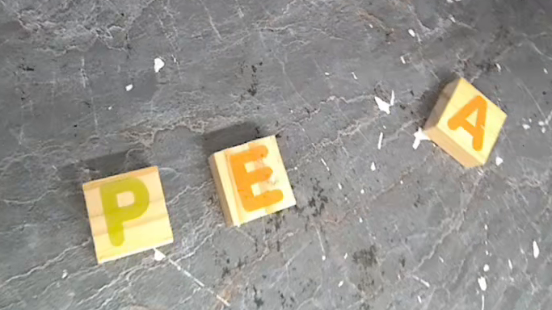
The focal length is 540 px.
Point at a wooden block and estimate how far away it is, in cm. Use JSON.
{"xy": [249, 167], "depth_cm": 22.9}
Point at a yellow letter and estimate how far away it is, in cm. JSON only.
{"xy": [130, 184], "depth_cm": 21.4}
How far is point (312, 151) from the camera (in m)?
0.254
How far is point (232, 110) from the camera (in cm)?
24.7
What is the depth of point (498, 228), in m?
0.272
